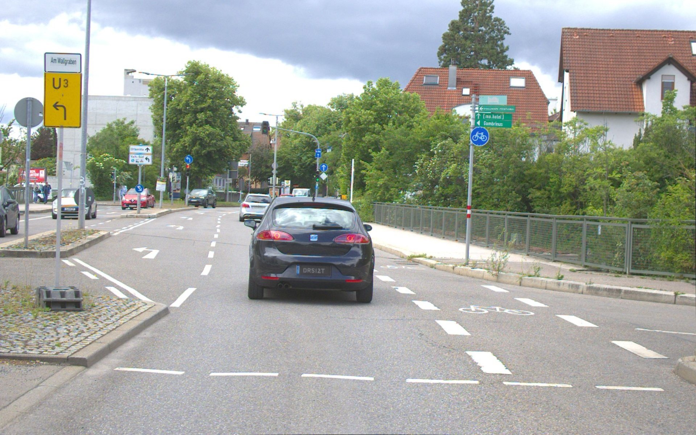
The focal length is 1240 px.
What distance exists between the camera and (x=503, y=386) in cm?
1009

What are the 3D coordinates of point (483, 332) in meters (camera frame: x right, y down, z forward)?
(1.55, 1.34, 14.00)

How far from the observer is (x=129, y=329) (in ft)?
40.5

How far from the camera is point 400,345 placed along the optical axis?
491 inches

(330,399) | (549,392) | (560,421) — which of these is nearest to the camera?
(560,421)

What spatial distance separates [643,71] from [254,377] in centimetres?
6195

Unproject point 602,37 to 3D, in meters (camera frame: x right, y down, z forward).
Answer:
(14.87, -10.10, 71.86)

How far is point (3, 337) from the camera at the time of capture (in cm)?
1098

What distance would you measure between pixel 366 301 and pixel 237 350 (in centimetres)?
458

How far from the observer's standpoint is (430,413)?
8743mm

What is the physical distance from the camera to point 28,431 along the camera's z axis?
7.64 meters

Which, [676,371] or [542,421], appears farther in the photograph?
[676,371]

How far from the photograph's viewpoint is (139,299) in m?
16.2

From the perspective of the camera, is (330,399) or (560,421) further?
(330,399)

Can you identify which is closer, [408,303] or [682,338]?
[682,338]

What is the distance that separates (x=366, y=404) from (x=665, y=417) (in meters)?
2.14

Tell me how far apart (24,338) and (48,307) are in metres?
2.50

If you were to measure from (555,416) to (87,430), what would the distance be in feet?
10.7

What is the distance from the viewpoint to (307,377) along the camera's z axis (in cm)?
1012

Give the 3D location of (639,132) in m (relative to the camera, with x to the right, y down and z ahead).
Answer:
(15.75, -4.32, 66.62)

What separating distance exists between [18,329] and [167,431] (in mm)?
4367

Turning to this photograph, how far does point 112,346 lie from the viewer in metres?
11.1

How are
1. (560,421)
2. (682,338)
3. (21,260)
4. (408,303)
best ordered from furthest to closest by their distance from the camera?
(21,260), (408,303), (682,338), (560,421)
